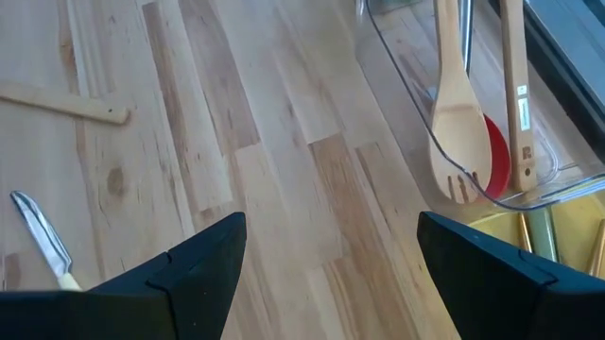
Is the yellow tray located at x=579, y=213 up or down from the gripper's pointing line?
down

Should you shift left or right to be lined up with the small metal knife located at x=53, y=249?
left

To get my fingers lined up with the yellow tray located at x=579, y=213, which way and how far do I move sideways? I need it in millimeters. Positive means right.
+250

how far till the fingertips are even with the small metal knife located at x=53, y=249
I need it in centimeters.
14.7

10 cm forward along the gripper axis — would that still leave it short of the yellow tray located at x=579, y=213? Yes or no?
yes

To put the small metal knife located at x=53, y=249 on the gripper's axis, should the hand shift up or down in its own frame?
down

